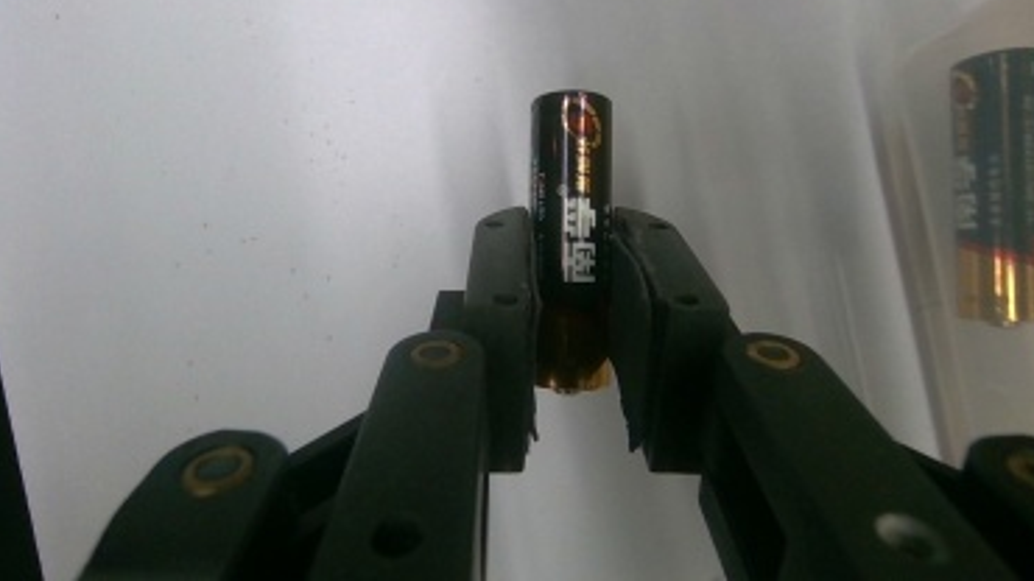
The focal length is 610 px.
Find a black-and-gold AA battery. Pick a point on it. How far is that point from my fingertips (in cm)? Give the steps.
Where the fingertips would meet: at (569, 281), depth ≈ 11.2 cm
Black-and-gold AA battery: at (999, 79), depth ≈ 10.7 cm
Forward = object depth - fingertip depth = 10.7 - 11.2 = -0.5 cm
Right of the fingertips ≈ 7.6 cm
Down from the fingertips ≈ -3.6 cm
Straight-line distance = √(forward² + right² + down²) = √((-0.5)² + 7.6² + (-3.6)²) = 8.4 cm
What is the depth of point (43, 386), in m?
0.137
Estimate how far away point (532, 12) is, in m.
0.142
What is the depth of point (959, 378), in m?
0.143
